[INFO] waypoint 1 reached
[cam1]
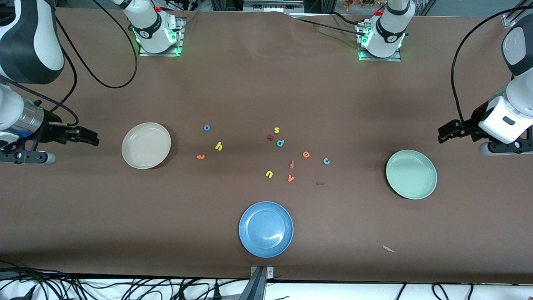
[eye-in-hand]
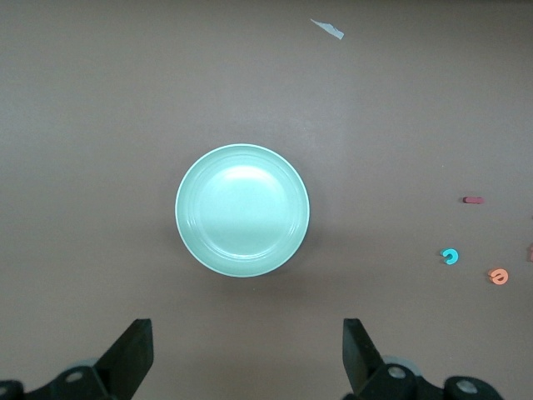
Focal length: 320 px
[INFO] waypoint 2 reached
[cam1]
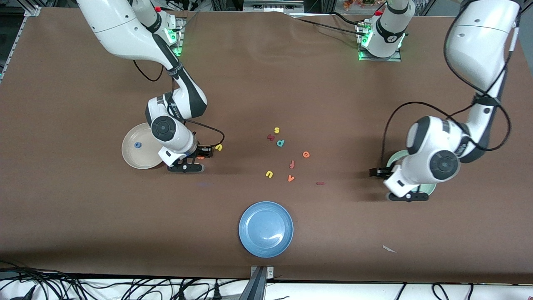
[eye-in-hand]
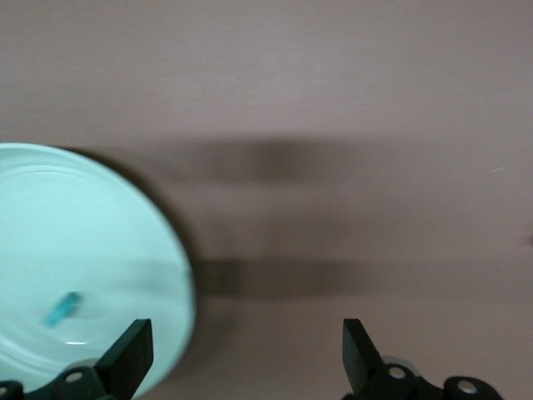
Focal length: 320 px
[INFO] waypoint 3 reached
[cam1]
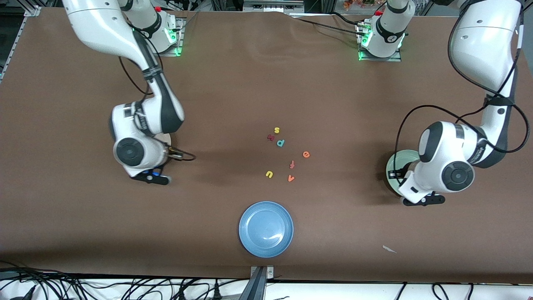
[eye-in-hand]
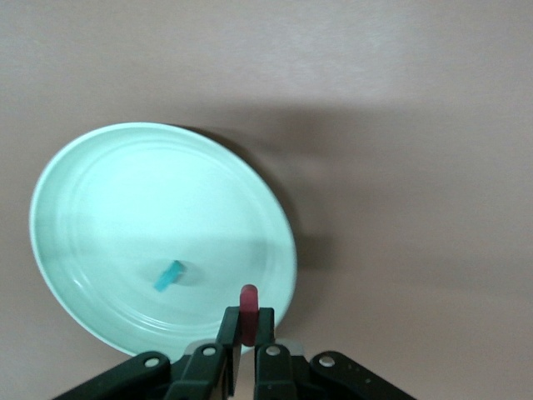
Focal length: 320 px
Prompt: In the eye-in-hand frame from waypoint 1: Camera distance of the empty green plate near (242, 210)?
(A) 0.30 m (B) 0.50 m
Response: (B)

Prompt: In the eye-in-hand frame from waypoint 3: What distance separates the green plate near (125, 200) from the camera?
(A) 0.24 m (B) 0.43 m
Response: (A)

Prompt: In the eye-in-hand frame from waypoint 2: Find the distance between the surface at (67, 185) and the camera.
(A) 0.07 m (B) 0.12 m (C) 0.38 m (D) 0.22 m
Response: (D)

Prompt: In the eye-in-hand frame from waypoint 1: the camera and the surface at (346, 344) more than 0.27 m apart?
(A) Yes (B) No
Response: (B)

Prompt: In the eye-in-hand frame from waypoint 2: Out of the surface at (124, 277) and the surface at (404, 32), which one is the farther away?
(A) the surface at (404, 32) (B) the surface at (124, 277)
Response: (B)

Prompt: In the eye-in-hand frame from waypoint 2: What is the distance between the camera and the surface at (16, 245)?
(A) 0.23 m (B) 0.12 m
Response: (A)

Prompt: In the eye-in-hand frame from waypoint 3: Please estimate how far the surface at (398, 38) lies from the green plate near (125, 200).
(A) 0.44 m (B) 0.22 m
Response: (B)

